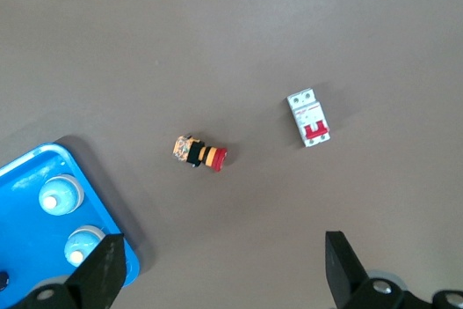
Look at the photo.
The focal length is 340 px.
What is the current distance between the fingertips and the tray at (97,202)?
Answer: 0.435m
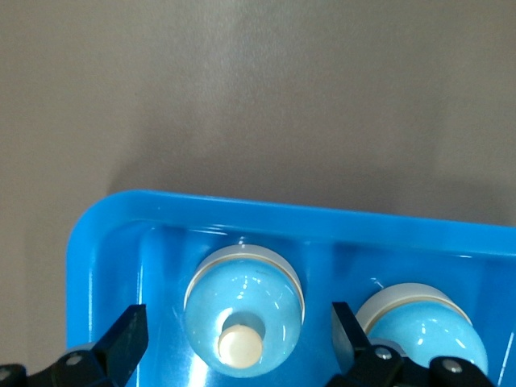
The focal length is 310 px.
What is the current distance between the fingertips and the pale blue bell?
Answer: 0.033m
